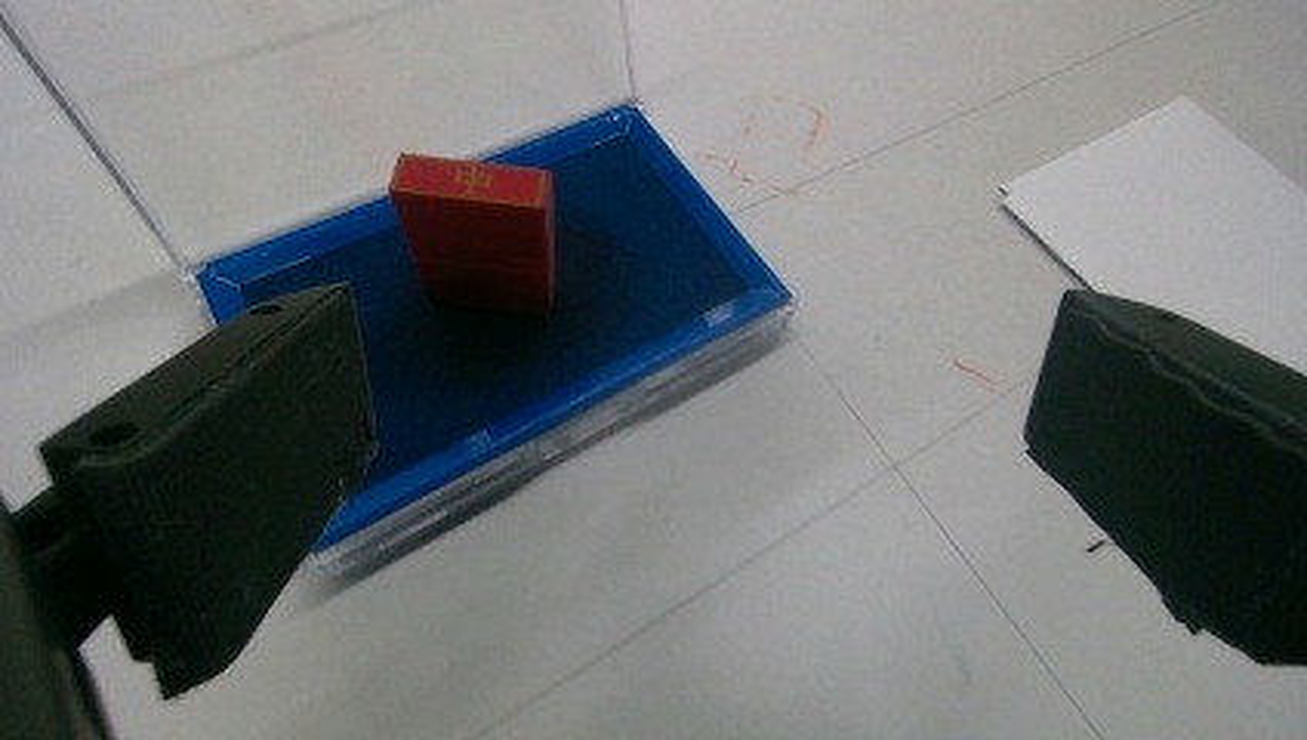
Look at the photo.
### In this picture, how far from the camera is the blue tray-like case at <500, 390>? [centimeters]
approx. 16.4cm

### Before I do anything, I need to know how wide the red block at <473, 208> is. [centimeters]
approx. 3.4cm

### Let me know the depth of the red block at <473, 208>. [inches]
approx. 5.6in

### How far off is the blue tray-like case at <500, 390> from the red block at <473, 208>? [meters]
approx. 0.045m

